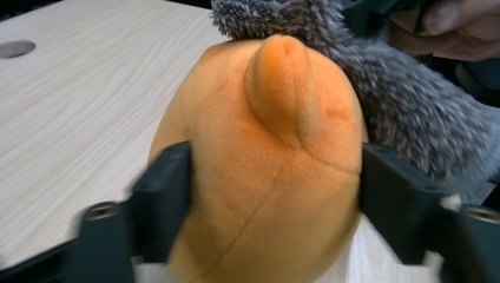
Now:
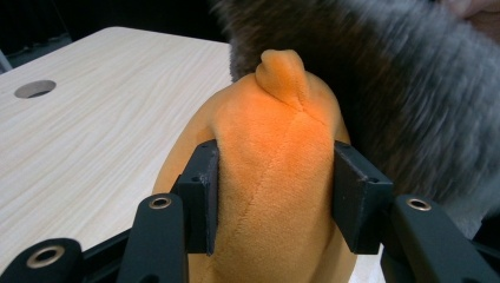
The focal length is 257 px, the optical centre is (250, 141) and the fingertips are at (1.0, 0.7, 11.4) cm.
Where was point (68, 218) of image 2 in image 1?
[48, 190]
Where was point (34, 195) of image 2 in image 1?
[8, 163]
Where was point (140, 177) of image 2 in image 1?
[131, 147]
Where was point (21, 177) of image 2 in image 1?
out of view
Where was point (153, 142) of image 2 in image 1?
[146, 111]
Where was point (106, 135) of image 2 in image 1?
[93, 101]
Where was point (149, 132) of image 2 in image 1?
[141, 101]
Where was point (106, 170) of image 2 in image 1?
[92, 139]
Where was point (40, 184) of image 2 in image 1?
[15, 152]
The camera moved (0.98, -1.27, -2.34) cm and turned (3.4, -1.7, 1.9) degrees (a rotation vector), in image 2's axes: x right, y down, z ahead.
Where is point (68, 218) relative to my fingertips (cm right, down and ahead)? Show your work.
Same point in image 1: (48, 190)
Lens distortion: small
Corrected for the turn = (48, 190) rotated by (-3.4, 1.7, -1.9) degrees = (59, 211)
Disparity in x = 59 − 68 = -9 px, too small to triangulate
Estimated depth ≈ 21.5 cm
Right of the camera = (x − centre x) × depth ÷ focal length = (68 − 250) × 21.5 ÷ 257 = -15.2 cm
Down from the camera = (y − centre y) × depth ÷ focal length = (218 − 141) × 21.5 ÷ 257 = 6.4 cm
Offset = (right, down, depth) − fingertips = (-15.2, 6.4, 21.5) − (1.0, 0.7, 11.4) = (-16.2, 5.7, 10.1) cm
Between the fingers? no
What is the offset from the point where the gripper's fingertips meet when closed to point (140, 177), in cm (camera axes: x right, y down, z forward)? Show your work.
Same point in image 1: (131, 147)
Lens distortion: small
Corrected for the turn = (131, 147) rotated by (-3.4, 1.7, -1.9) degrees = (140, 166)
Disparity in y = 166 − 177 = -11 px
Pixels from centre = 166 − 141 = 25 px
Depth = (focal length × move down − pixels from centre × move ahead) ÷ disparity = (257 × (-1.27) − 25 × (-2.34)) ÷ (-11) = (-326.39 − (-58.5)) ÷ (-11) = -267.89 ÷ (-11) = 24.4 cm
Right of the camera = (x − centre x) × depth ÷ focal length = (140 − 250) × 24.4 ÷ 257 = -10.4 cm
Down from the camera = (y − centre y) × depth ÷ focal length = (177 − 141) × 24.4 ÷ 257 = 3.4 cm
Offset = (right, down, depth) − fingertips = (-10.4, 3.4, 24.4) − (1.0, 0.7, 11.4) = (-11.4, 2.7, 13.0) cm
Between the fingers? no
